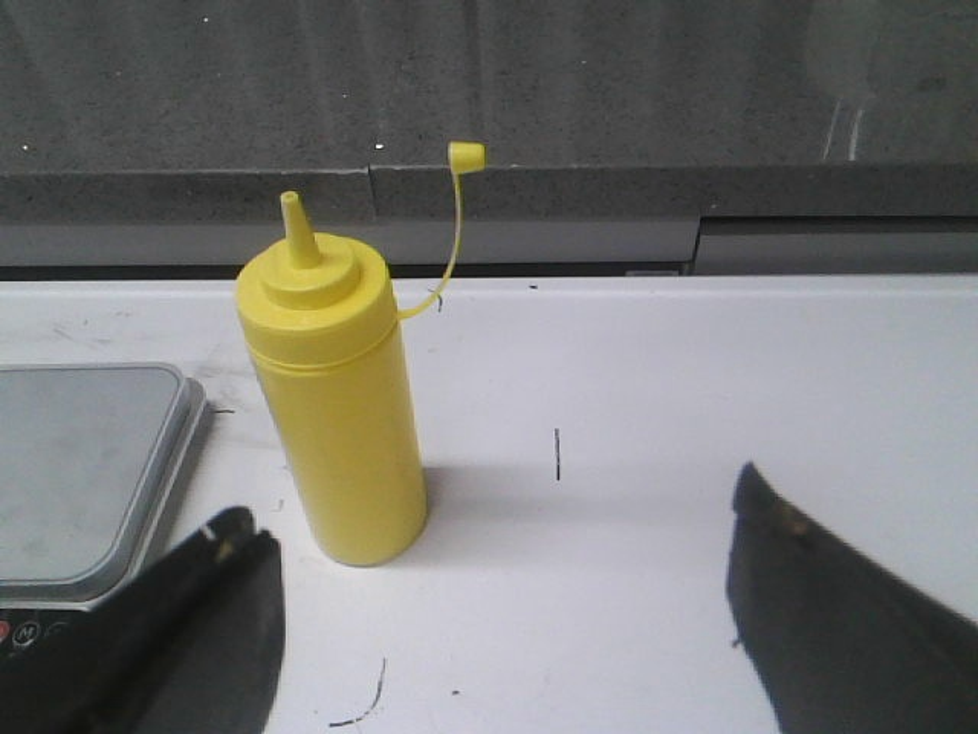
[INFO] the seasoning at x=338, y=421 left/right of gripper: left
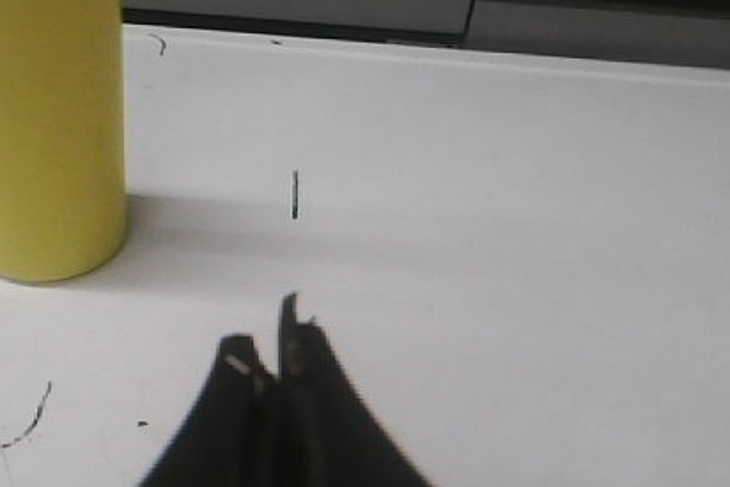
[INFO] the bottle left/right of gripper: left
